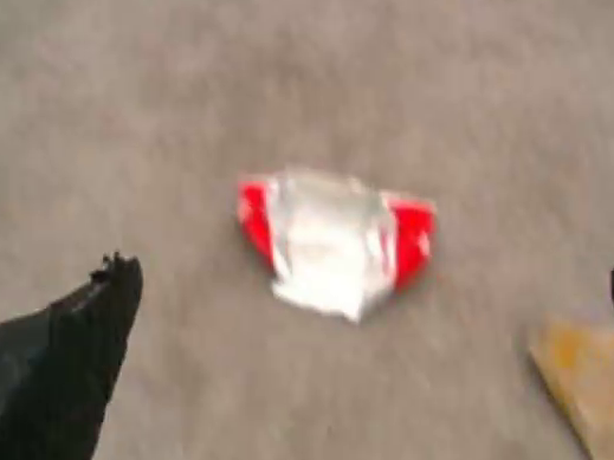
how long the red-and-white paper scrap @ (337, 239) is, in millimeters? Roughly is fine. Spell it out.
one hundred forty-three millimetres

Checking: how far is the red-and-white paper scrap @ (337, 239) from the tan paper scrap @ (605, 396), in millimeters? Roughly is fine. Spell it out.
one hundred ninety-nine millimetres

